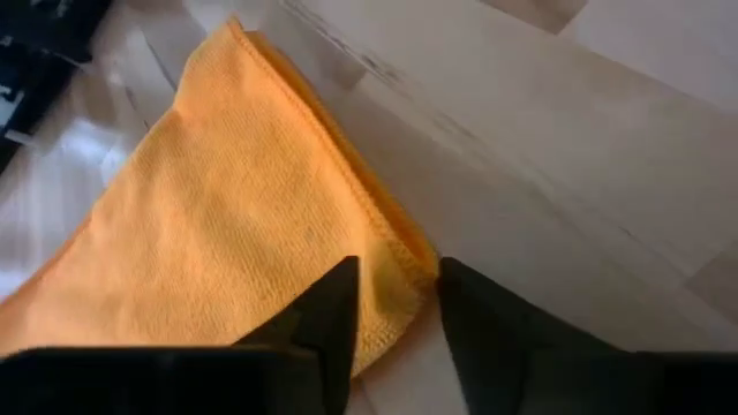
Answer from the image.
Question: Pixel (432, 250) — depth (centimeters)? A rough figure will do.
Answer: 11cm.

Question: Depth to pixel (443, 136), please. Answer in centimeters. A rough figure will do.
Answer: 12cm or so.

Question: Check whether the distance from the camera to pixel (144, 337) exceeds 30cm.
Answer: no

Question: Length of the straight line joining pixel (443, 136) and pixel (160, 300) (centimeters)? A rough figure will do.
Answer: About 16cm apart.

